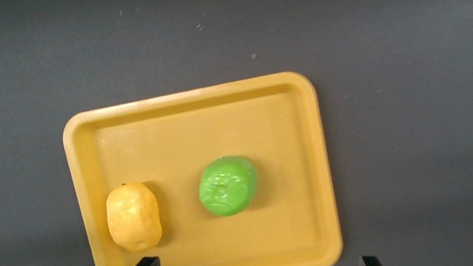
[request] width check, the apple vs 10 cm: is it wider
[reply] No.
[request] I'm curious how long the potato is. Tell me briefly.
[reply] around 8.6 cm
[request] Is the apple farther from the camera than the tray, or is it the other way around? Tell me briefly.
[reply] The tray, I'd say.
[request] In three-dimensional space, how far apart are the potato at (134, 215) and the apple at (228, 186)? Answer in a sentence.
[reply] It comes to 12.1 cm.
